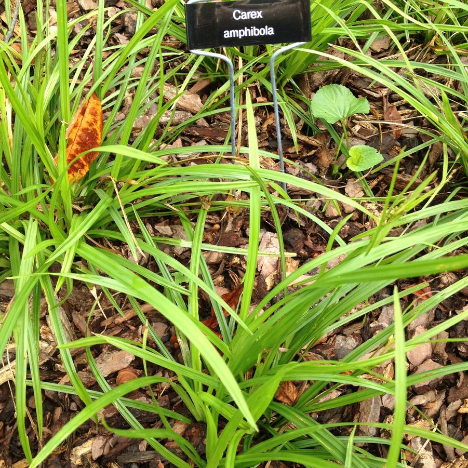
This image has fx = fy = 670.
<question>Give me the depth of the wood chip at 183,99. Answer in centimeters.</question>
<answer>Roughly 57.8 centimeters.</answer>
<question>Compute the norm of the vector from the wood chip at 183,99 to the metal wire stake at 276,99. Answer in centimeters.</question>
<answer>Approximately 10.5 centimeters.</answer>
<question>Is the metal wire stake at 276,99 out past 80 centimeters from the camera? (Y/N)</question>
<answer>N</answer>
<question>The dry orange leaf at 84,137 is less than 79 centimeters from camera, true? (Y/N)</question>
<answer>Y</answer>
